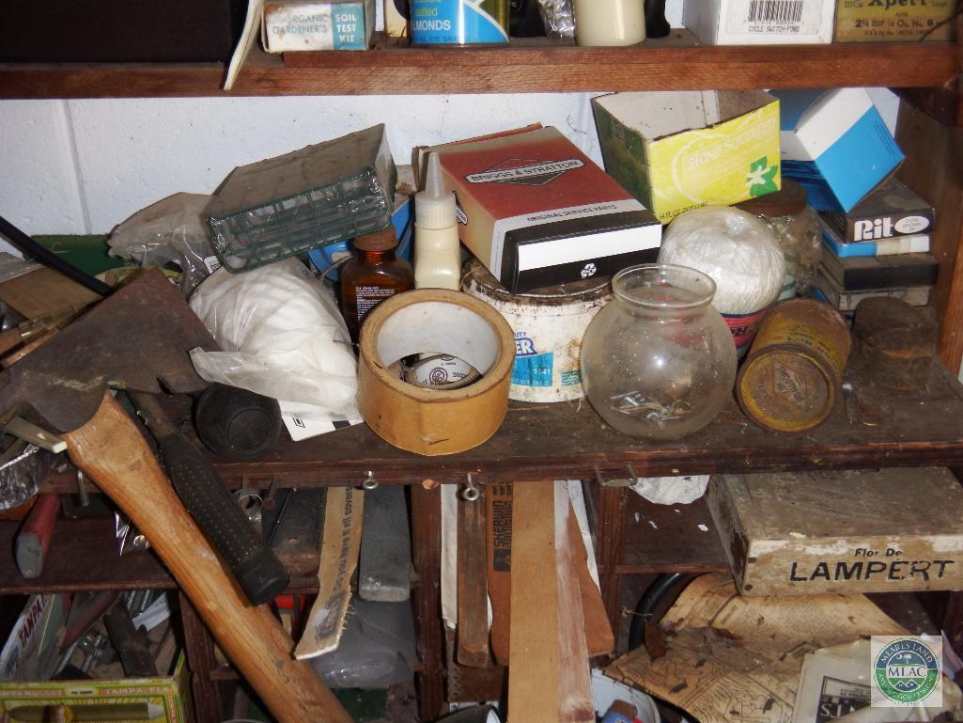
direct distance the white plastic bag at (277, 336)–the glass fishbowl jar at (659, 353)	254 mm
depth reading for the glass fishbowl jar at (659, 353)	888 mm
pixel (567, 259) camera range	886 mm
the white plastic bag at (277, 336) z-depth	881 mm
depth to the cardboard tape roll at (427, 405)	835 mm
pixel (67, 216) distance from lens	1077 mm
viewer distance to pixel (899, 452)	894 mm
